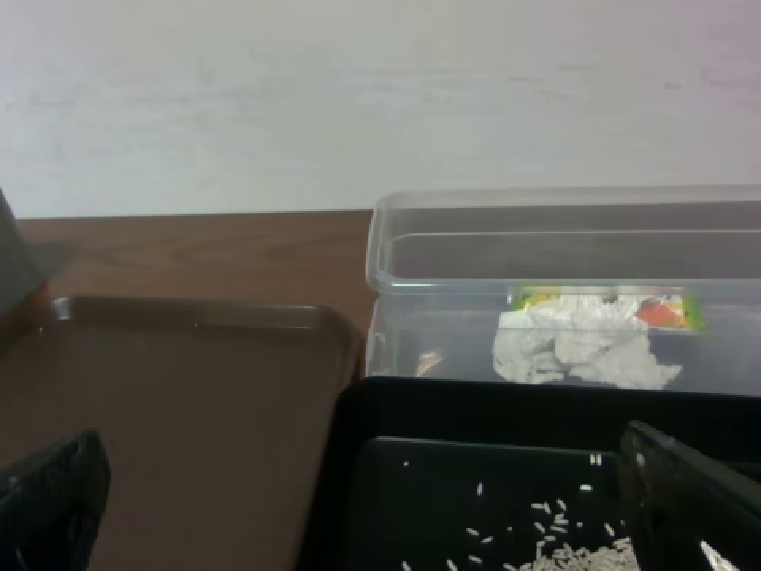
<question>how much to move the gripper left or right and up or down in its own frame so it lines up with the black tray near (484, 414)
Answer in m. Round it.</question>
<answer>right: 0.08, then down: 0.12</answer>
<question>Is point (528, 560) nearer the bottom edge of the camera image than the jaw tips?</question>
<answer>yes</answer>
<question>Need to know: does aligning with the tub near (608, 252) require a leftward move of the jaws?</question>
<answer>no</answer>
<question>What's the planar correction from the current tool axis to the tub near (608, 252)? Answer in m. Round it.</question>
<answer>right: 0.19, then down: 0.07</answer>
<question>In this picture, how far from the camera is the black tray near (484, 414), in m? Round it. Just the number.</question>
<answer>0.30</answer>
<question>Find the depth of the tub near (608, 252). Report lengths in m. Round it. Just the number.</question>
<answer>0.38</answer>
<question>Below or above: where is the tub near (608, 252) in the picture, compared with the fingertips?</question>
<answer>above</answer>
